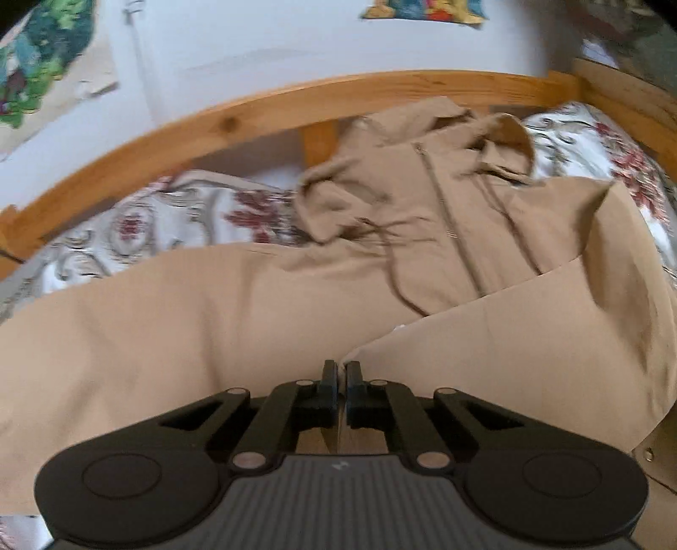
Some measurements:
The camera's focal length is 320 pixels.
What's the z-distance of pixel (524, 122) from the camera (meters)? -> 0.370 meters
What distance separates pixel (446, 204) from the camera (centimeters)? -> 29.9 centimeters
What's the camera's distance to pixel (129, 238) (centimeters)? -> 28.8 centimeters
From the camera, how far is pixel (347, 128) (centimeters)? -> 37.1 centimeters
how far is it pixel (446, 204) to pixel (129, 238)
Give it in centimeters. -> 34.2 centimeters
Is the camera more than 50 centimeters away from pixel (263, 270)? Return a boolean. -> false
